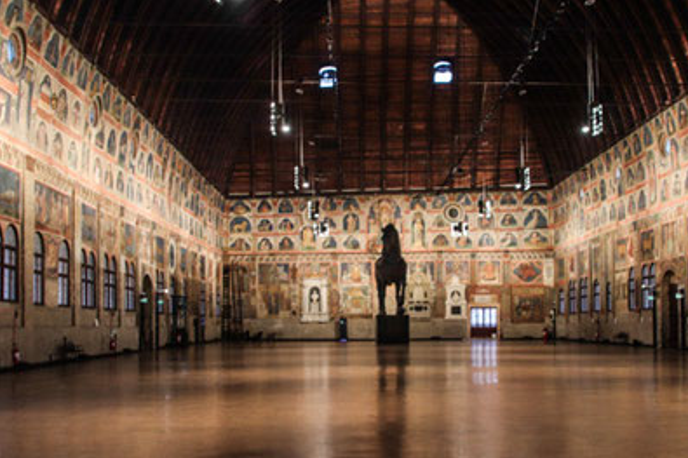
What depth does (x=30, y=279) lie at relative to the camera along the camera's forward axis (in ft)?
80.5

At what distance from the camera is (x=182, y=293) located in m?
45.7

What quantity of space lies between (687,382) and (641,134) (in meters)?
25.4

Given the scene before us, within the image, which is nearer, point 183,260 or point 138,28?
point 138,28

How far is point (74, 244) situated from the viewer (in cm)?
2867

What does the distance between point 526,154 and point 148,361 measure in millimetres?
36809

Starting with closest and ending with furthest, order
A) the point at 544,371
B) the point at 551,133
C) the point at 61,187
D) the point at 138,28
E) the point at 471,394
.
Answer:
the point at 471,394
the point at 544,371
the point at 61,187
the point at 138,28
the point at 551,133

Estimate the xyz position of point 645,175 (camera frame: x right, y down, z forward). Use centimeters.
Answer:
(1466, -263, 3882)

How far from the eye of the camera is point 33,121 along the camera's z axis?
25189 millimetres

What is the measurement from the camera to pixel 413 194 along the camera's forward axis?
2351 inches

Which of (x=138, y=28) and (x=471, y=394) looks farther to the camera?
(x=138, y=28)

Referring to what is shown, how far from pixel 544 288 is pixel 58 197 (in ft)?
128

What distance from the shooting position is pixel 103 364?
25408 mm

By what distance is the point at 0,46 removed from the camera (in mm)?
22882

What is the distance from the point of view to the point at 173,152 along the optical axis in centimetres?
4355

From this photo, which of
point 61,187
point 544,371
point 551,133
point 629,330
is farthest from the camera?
point 551,133

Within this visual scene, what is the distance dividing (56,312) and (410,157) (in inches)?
1378

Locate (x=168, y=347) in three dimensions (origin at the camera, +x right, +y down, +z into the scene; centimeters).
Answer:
(-892, 603, 4131)

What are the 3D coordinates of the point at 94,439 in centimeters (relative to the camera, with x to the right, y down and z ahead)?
(-272, 231, 888)

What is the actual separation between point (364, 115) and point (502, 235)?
44.7 feet

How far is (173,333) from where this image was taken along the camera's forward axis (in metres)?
42.7

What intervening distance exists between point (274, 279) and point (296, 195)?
6.39 meters

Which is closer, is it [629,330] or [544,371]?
[544,371]
